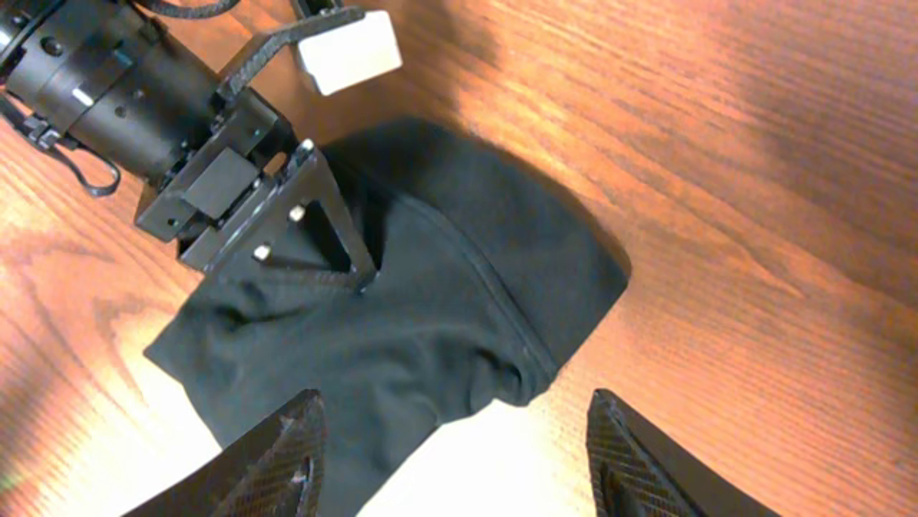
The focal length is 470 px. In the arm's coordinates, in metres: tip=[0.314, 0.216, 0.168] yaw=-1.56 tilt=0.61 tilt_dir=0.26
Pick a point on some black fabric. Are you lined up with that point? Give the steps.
Black fabric: at (498, 286)
Where the gripper would land if lowered vertically: (508, 366)
Gap right in the image ≈ -0.005 m
Gap up in the image ≈ 0.046 m
Image right, in the arm's axes = (cos(yaw), sin(yaw)) = (cos(-1.56), sin(-1.56)) = (0.011, -1.000)
Image up, in the arm's axes = (-sin(yaw), cos(yaw)) = (1.000, 0.011)
Move = gap right · image right + gap up · image up = -0.005 · (0.011, -1.000) + 0.046 · (1.000, 0.011) = (0.046, 0.006) m
Target = tip + move = (0.314, 0.216) + (0.046, 0.006) = (0.360, 0.222) m
Distance to move = √(0.046² + 0.006²) = 0.046 m
Lined up (within 0.02 m)? 0.046 ≥ 0.02, so no
